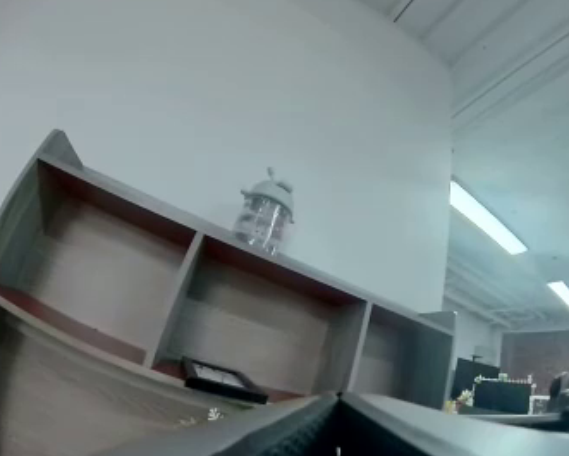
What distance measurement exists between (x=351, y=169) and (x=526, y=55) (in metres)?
1.527

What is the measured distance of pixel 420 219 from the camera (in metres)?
0.742

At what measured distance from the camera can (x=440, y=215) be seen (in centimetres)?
78.4

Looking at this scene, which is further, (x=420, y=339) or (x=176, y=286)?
(x=420, y=339)

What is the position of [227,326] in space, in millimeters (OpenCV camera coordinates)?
(-113, 184, 477)

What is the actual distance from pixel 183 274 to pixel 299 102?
0.607 meters

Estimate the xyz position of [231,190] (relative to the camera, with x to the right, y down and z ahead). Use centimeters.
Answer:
(-11.8, -8.4, 58.2)

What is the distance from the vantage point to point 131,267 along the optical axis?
463 millimetres

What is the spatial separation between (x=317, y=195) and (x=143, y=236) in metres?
0.399

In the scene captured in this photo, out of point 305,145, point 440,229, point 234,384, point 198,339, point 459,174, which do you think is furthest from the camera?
point 459,174

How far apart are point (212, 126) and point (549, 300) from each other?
5.220 meters

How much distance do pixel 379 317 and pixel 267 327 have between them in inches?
9.45

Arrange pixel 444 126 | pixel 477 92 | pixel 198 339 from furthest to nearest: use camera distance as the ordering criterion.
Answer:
pixel 477 92
pixel 444 126
pixel 198 339

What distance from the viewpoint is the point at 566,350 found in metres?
2.582

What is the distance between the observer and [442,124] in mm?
1006

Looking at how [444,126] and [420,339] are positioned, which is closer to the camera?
[420,339]

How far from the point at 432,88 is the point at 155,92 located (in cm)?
119.8

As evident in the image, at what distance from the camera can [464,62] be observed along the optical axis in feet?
4.148

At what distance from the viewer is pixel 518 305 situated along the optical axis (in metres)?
3.329

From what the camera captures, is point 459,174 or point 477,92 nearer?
point 477,92

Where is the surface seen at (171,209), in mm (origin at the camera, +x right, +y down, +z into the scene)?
(-229, -41, 522)

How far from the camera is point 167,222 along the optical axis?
0.408 metres

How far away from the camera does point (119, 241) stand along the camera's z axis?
1.549ft
